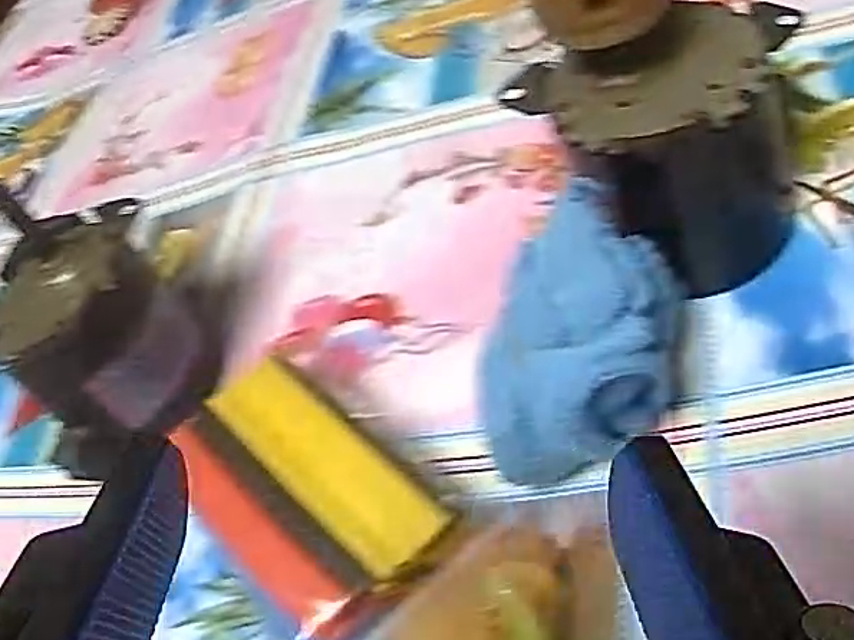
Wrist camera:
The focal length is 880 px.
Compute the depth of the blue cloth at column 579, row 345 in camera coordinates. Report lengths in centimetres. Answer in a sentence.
The camera sees the blue cloth at column 579, row 345 at a depth of 18 centimetres.
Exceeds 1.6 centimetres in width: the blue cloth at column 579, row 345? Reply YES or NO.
YES
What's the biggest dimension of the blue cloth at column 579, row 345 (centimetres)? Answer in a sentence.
The actual length of the blue cloth at column 579, row 345 is close to 6 centimetres.
